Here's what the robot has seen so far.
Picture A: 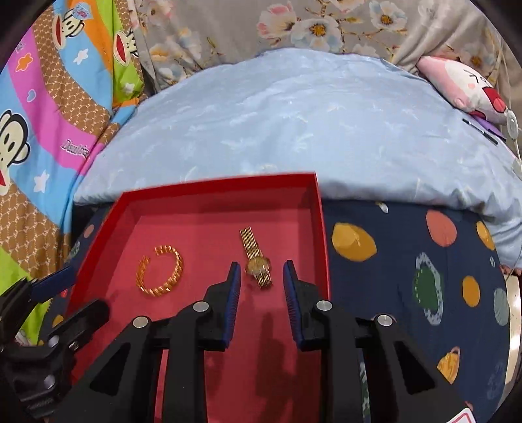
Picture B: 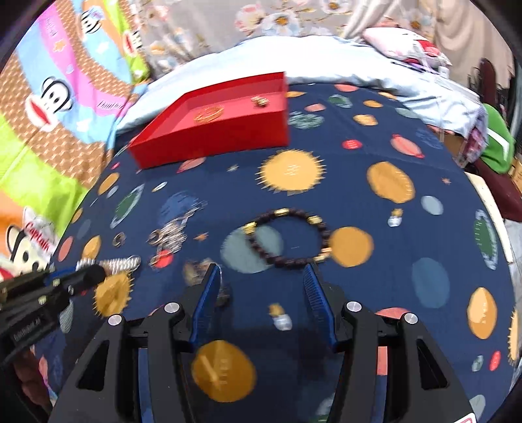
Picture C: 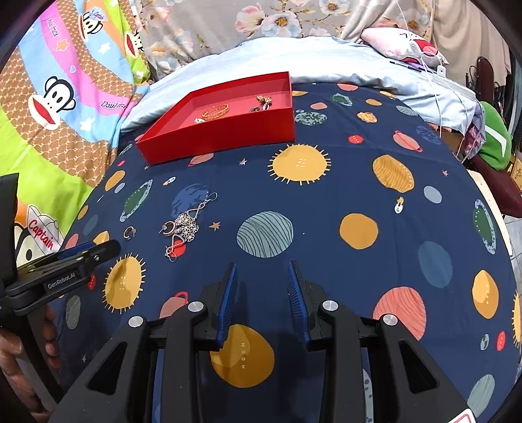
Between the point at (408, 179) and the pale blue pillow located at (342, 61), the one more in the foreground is the point at (408, 179).
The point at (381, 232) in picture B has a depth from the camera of 14.9 cm.
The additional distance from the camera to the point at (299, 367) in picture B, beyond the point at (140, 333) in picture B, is 4.1 cm.
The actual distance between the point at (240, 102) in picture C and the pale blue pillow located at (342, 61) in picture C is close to 38.8 cm.
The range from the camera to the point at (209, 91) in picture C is 39.6 cm.
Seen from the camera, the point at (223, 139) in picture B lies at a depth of 23.9 cm.
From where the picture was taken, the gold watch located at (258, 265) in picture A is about 17.1 cm away.
